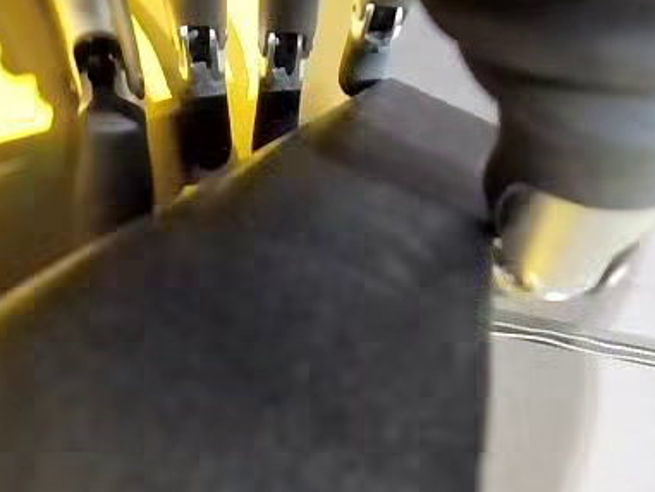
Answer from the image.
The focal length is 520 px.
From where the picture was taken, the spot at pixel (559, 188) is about 7.7 cm away.
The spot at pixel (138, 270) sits 6.1 cm from the camera.
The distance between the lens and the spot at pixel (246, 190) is 7.4 cm.
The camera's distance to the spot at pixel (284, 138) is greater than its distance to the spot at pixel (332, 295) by 2.6 cm.
